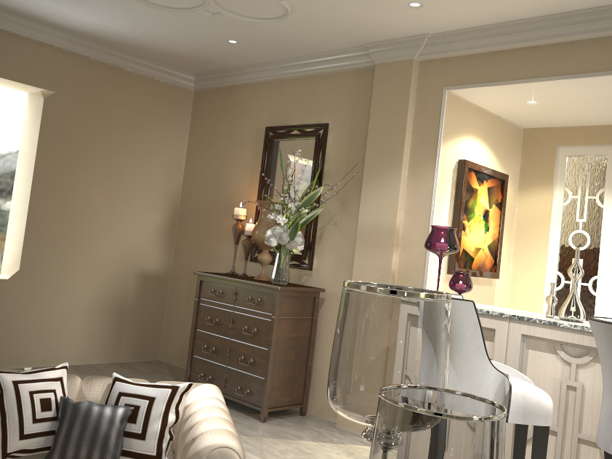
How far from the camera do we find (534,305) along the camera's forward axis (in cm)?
440

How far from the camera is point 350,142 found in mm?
4193

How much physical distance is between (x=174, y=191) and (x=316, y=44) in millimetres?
1851

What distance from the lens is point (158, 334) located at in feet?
17.4

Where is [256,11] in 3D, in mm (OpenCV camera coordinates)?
(-283, -1258, 3656)

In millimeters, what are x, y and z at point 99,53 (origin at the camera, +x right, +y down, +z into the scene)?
(-1527, -1303, 4677)

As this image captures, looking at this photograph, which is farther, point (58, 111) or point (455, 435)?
point (58, 111)

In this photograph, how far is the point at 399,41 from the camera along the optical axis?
3934mm

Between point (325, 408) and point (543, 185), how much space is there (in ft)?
6.86

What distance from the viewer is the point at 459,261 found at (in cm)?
391

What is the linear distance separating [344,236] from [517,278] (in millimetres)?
1291

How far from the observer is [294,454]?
11.0ft

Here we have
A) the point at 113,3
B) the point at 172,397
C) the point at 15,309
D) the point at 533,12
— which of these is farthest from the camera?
the point at 15,309

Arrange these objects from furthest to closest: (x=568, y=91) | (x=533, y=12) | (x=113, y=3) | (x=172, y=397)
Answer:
(x=113, y=3) > (x=568, y=91) > (x=533, y=12) > (x=172, y=397)

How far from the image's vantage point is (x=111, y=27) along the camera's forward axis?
4.24m

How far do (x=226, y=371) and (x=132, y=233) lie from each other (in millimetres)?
1524

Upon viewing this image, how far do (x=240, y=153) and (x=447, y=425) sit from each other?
400cm

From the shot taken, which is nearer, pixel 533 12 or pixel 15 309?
pixel 533 12

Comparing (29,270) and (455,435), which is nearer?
(455,435)

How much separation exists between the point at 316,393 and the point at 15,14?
10.5ft

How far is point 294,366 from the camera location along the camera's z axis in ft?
13.2

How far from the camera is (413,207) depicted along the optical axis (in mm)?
3831

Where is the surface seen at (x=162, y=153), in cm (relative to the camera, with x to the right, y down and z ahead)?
(-117, -62, 519)
